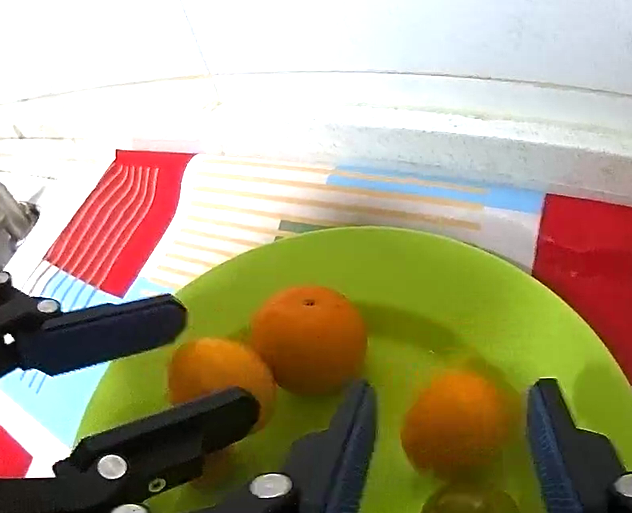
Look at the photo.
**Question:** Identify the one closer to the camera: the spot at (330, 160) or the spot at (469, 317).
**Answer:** The spot at (469, 317)

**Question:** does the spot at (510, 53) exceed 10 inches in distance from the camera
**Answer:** No

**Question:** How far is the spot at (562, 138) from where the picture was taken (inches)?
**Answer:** 7.0 inches

